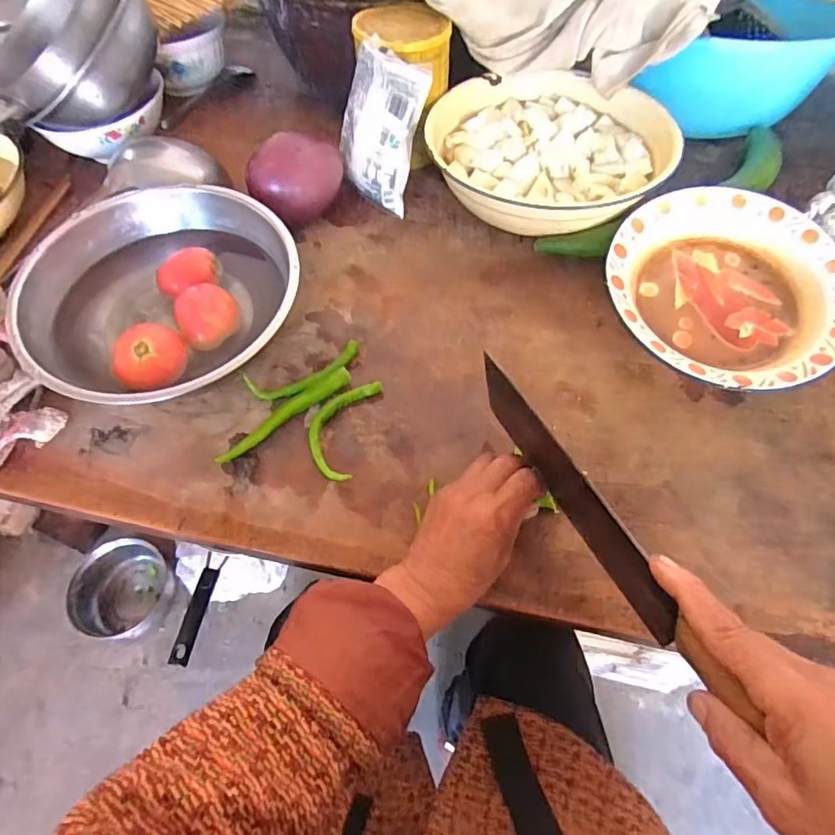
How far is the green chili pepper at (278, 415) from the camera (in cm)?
48.1
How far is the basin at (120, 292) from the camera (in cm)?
50.5
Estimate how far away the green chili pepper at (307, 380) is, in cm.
50.1
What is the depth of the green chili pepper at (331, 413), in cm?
47.4
